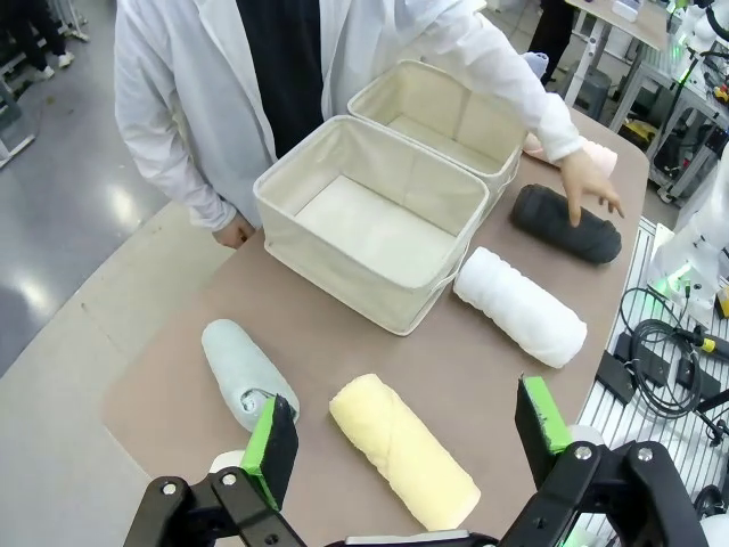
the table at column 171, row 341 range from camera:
57.0 centimeters
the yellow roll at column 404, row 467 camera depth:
44.0 centimeters
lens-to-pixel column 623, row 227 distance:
73.5 centimeters
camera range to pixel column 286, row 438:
12.7 centimeters
